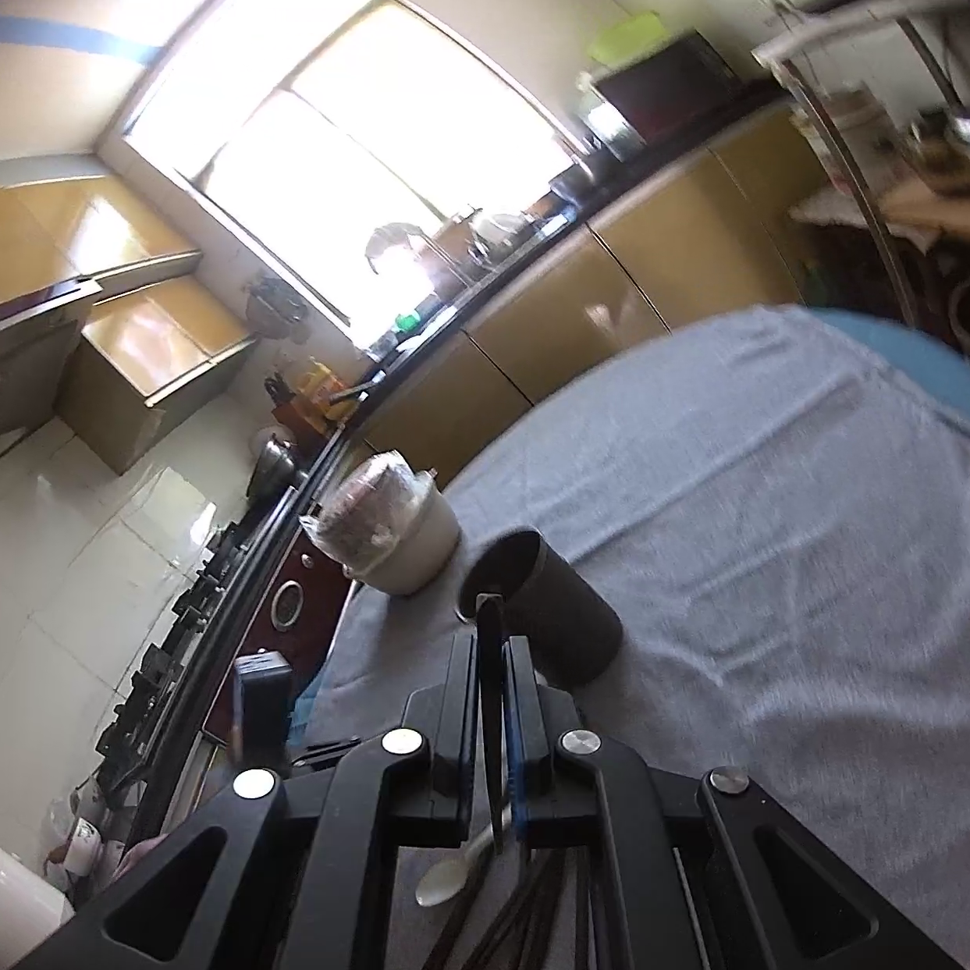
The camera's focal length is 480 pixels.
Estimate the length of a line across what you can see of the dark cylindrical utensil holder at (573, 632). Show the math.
True span ≈ 12.4 cm
Edges: (478, 559), (612, 658)
Span in the image = √((612 - 478)² + (658 - 559)²) = 167 px
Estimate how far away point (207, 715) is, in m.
0.560
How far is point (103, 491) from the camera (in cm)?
111.2
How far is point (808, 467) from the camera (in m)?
0.300
